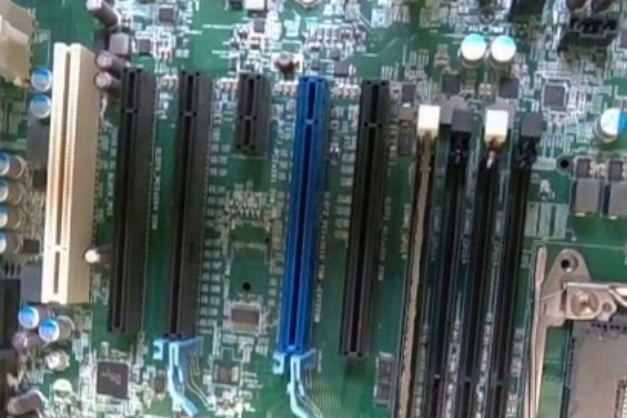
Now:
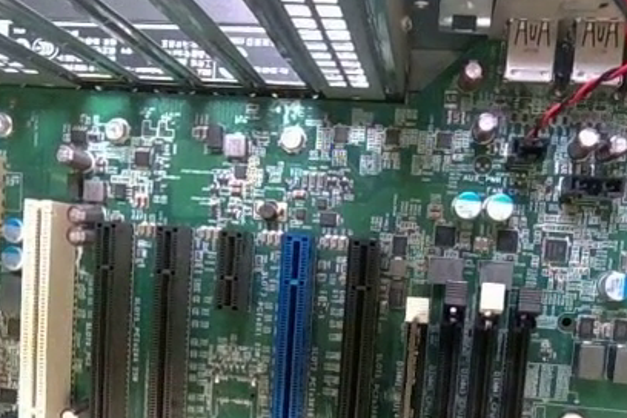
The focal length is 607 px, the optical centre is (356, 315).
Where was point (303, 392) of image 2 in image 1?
[315, 235]
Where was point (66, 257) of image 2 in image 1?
[93, 101]
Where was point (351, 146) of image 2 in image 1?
[363, 1]
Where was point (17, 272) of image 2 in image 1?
[45, 120]
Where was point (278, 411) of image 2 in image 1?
[292, 250]
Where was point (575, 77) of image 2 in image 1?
out of view
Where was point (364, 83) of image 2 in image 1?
out of view
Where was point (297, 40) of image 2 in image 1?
out of view
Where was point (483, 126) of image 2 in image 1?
out of view
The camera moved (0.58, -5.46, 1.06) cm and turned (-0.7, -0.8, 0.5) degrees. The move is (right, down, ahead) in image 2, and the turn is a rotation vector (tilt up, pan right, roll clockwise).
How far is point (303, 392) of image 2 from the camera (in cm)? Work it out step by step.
In image 1: (315, 235)
Lens distortion: small
Without the rotation = (315, 235) rotated by (0.7, 0.8, -0.5) degrees = (323, 228)
Parallax in y = 228 − 392 = -164 px
Pixels from centre = 228 − 315 = -87 px
Depth = (focal length × move down − pixels from centre × move ahead) / parallax = (607 × (-5.46) − (-87) × 1.06) / (-164) = (-3314.22 − (-92.22)) / (-164) = -3222 / (-164) = 19.6 cm
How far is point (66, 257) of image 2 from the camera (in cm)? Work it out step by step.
In image 1: (93, 101)
Lens distortion: small
Without the rotation = (93, 101) rotated by (0.7, 0.8, -0.5) degrees = (100, 96)
Parallax in y = 96 − 257 = -161 px
Pixels from centre = 96 − 315 = -219 px
Depth = (focal length × move down − pixels from centre × move ahead) / parallax = (607 × (-5.46) − (-219) × 1.06) / (-161) = (-3314.22 − (-232.14)) / (-161) = -3082.08 / (-161) = 19.1 cm
